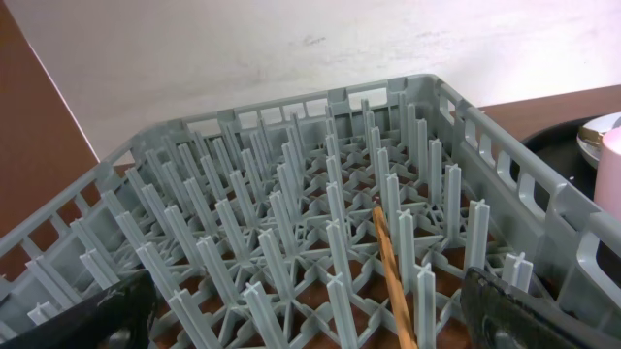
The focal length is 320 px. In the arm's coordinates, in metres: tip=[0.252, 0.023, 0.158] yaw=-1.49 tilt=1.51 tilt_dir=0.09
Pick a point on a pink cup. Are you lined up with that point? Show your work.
Pink cup: pixel (603, 197)
Spot straight below the gripper: below the image
Gap right in the image ≈ 0.234 m
Gap up in the image ≈ 0.159 m
Image right, in the arm's axes = (cos(yaw), sin(yaw)) = (cos(-1.49), sin(-1.49)) = (0.081, -0.997)
Image up, in the arm's axes = (-sin(yaw), cos(yaw)) = (0.997, 0.081)
Move = gap right * image right + gap up * image up = 0.234 * (0.081, -0.997) + 0.159 * (0.997, 0.081) = (0.177, -0.220) m
Target = tip + move = (0.252, 0.023) + (0.177, -0.220) = (0.429, -0.197) m
Distance to move = sqrt(0.177^2 + (-0.220)^2) = 0.282 m
Lined up (within 0.02 m)? 0.282 >= 0.02, so no
